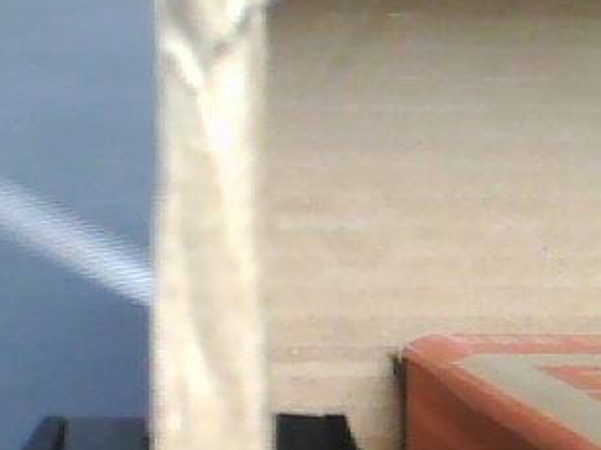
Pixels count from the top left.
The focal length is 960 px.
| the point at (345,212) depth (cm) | 26.8 |
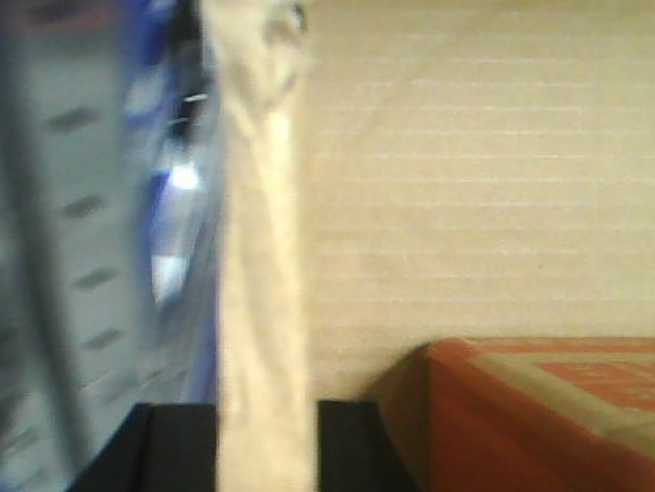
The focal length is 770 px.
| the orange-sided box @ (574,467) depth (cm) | 19.0 |
